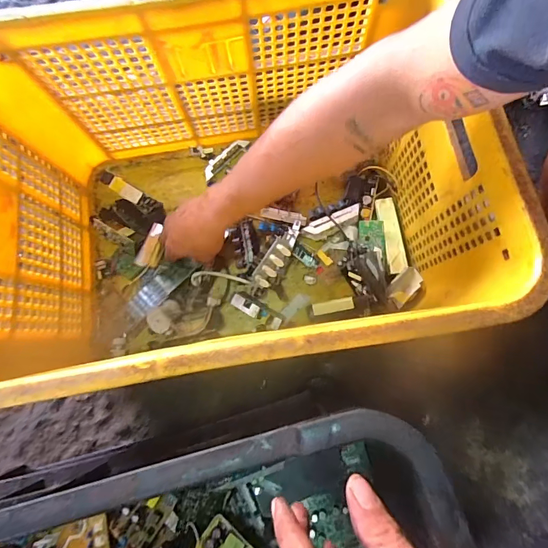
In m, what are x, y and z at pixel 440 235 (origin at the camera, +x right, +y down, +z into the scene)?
(0.193, -0.049, 0.443)

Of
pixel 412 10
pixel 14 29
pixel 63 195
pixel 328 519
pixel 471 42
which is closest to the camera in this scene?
pixel 471 42

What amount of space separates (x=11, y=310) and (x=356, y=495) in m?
0.372

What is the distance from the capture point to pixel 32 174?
45.8 centimetres

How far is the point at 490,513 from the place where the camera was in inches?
21.31

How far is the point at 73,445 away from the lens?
1.856ft

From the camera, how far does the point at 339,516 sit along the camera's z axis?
444 mm

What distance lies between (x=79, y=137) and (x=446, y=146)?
488 millimetres

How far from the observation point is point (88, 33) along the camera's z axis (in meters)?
0.352

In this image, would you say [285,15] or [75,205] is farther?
[75,205]

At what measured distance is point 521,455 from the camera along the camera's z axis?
1.799ft

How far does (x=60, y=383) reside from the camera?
286 mm

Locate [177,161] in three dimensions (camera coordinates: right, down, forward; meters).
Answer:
(-0.161, -0.191, 0.618)

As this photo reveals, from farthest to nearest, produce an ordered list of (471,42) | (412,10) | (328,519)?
(328,519), (412,10), (471,42)

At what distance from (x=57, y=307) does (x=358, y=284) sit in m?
0.404

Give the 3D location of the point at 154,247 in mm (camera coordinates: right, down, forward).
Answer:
(-173, -43, 553)

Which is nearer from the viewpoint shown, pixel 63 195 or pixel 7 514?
pixel 7 514

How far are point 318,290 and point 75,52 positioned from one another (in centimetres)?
43.5

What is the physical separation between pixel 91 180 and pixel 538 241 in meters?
0.607

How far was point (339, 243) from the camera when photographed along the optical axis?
587 mm

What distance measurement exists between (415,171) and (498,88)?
0.253 meters

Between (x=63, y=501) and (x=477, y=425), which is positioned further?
(x=477, y=425)

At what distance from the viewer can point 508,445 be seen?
557mm
